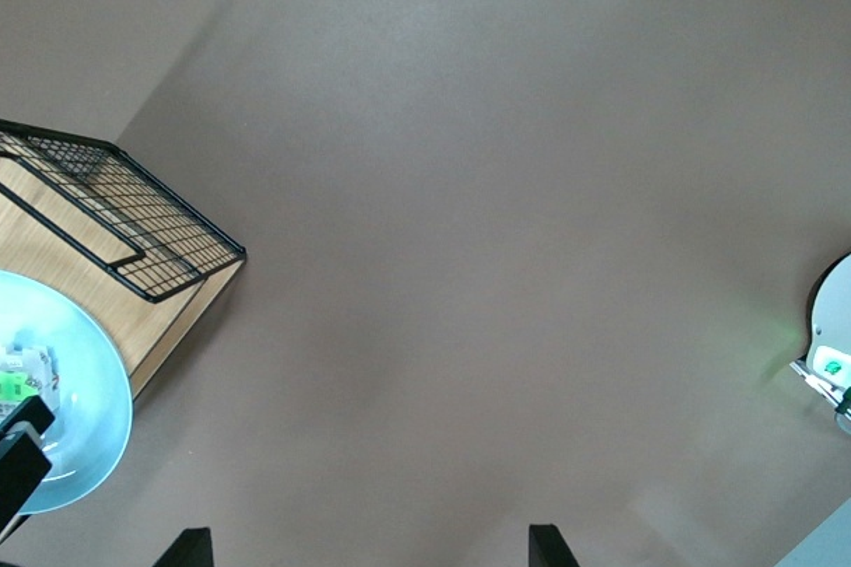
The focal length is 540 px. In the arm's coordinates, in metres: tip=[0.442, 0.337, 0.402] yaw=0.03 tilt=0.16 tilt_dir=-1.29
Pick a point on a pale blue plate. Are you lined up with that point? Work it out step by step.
Pale blue plate: at (3, 308)
Where the gripper would land: (375, 289)
Gap right in the image: about -0.256 m
Gap up in the image: about 0.024 m (measured parallel to the ground, though from here the point appears below the landing spot)
Image right, in the arm's axes = (cos(yaw), sin(yaw)) = (cos(0.03), sin(0.03)) = (1.000, 0.030)
Image up, in the arm's axes = (-sin(yaw), cos(yaw)) = (-0.030, 1.000)
Move = gap right * image right + gap up * image up = -0.256 * (1.000, 0.030) + 0.024 * (-0.030, 1.000) = (-0.257, 0.016) m
New position = tip + move = (0.442, 0.337) + (-0.257, 0.016) = (0.185, 0.353) m
Length of the move = sqrt((-0.257)^2 + 0.016^2) = 0.257 m
Lined up (within 0.02 m)? 0.257 >= 0.02, so no
